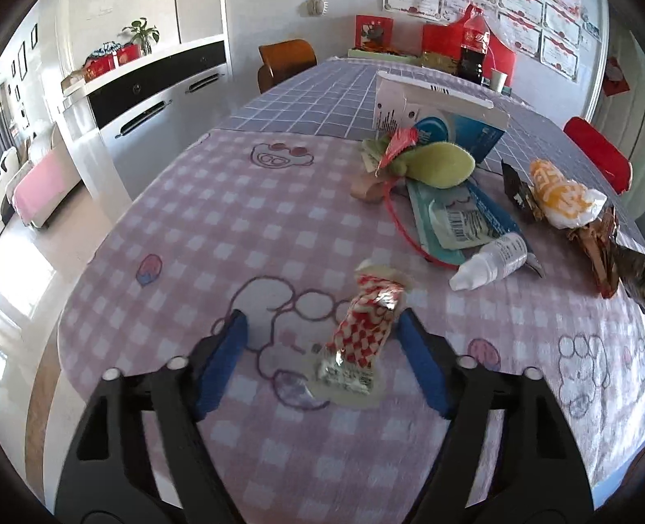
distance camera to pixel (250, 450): 8.6 centimeters.
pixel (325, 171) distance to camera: 20.7 centimeters.
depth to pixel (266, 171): 20.7 centimeters.
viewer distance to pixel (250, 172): 20.7 centimeters.
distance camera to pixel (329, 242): 15.9 centimeters.
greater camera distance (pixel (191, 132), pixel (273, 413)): Pixel (191, 132).
